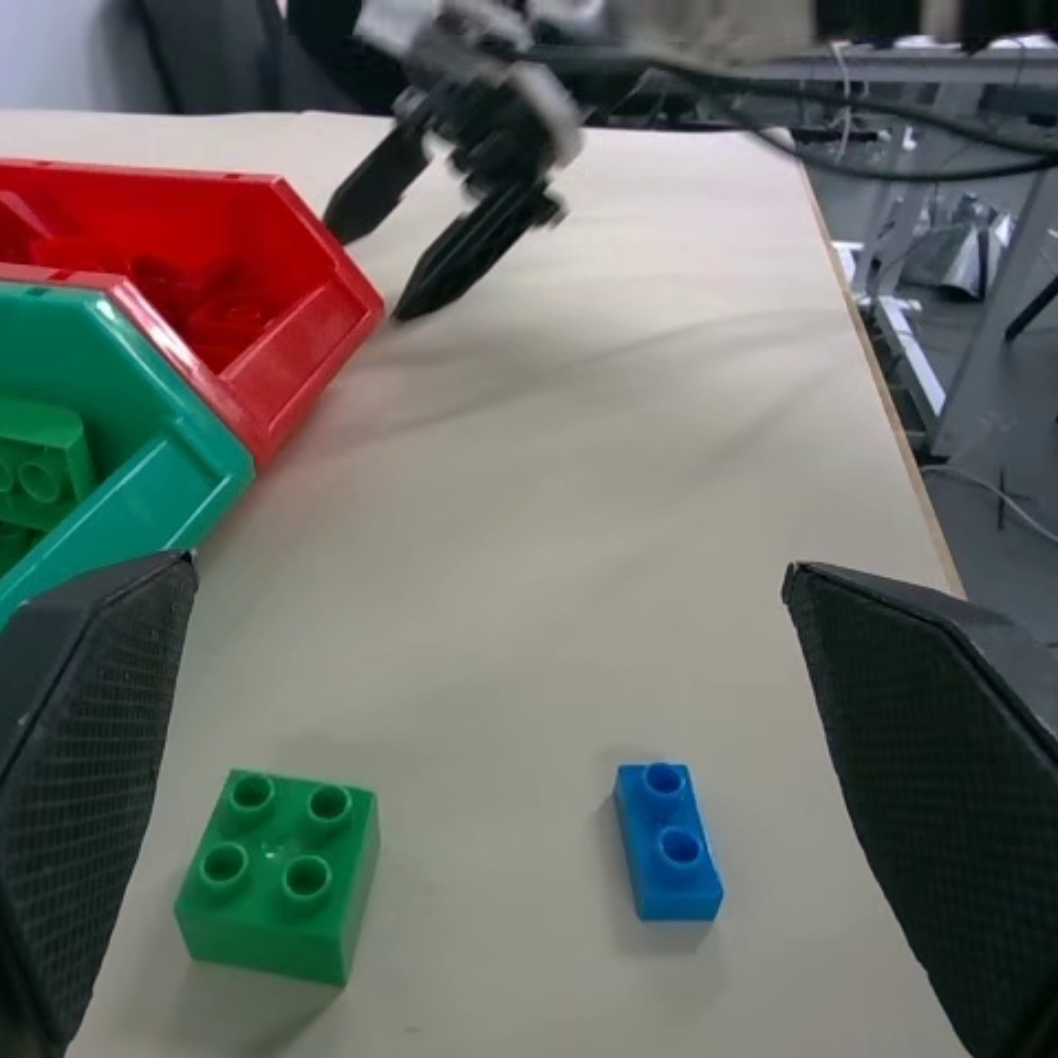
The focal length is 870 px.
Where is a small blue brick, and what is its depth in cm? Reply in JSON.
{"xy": [675, 876], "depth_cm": 16.4}
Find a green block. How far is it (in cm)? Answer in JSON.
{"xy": [272, 898], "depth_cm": 15.7}
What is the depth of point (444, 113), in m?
0.327
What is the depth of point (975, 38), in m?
0.317
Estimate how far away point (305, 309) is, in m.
0.300
